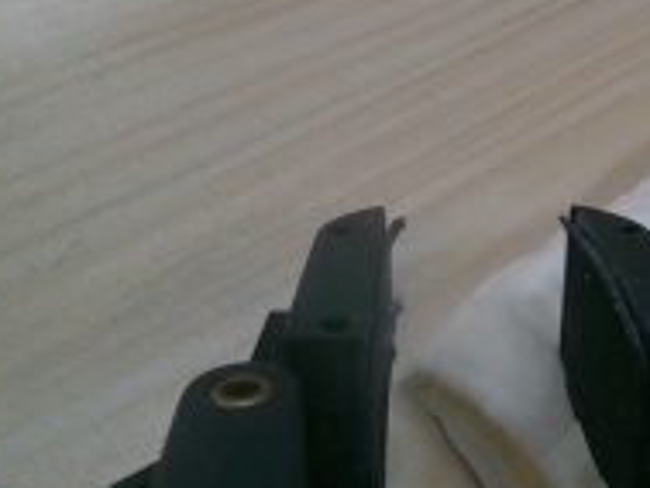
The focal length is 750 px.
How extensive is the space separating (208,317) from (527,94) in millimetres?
85

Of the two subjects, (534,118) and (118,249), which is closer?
(118,249)

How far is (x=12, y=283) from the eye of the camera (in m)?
0.114

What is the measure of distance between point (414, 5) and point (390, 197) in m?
0.054

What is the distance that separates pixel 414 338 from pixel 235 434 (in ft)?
0.201

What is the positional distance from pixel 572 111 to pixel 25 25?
11.0cm

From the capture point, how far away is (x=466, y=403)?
9.1 centimetres

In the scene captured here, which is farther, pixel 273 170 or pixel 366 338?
pixel 273 170

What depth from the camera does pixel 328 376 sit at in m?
0.073

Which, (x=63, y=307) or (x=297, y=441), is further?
(x=63, y=307)

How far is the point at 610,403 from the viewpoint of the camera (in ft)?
0.252

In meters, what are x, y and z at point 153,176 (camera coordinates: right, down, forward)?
(-0.028, -0.011, 0.128)

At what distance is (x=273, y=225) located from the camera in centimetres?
12.8

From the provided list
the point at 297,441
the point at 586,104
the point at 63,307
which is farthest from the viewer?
the point at 586,104

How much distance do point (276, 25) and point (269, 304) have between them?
6.3cm

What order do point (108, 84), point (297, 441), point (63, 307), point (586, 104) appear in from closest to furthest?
point (297, 441)
point (63, 307)
point (108, 84)
point (586, 104)

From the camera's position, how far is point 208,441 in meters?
0.064

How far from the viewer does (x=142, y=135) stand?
132 millimetres

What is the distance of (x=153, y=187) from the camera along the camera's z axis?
12.7cm

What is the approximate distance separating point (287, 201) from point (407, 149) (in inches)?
1.07

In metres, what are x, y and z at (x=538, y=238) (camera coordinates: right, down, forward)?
(0.040, -0.001, 0.137)

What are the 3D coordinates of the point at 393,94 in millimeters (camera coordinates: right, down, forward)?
(14, -30, 149)

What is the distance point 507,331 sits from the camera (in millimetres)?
94
